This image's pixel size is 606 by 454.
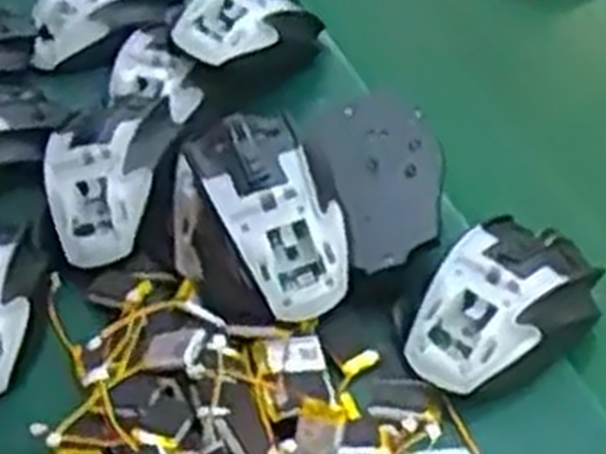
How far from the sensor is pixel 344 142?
60.4 cm

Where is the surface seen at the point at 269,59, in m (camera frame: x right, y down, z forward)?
(-0.021, -0.103, 0.705)

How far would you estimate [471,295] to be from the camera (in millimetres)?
553

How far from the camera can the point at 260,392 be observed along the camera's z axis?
1.737ft

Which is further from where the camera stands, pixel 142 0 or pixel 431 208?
pixel 142 0

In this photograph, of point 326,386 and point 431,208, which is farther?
point 431,208

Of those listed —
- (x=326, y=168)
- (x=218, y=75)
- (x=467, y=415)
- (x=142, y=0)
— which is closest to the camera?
(x=467, y=415)

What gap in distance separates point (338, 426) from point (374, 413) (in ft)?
0.129

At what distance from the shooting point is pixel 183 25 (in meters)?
0.691

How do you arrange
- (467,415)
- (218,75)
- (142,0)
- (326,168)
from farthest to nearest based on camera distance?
(142,0)
(218,75)
(326,168)
(467,415)

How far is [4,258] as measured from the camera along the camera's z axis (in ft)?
1.949

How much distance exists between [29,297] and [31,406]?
0.056 metres

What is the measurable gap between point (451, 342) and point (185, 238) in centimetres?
15.2

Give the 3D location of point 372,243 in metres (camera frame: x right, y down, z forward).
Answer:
(0.035, 0.008, 0.579)

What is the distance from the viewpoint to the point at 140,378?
1.790 feet

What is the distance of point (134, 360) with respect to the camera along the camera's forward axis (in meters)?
0.556

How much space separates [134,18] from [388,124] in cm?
23.7

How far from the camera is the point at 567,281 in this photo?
1.828 feet

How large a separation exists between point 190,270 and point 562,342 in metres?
0.192

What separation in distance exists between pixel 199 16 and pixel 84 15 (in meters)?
0.109

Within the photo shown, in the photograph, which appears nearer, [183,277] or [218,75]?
[183,277]

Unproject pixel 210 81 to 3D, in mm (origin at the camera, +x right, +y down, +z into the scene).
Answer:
(-57, -89, 701)

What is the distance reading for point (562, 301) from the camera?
0.560 m
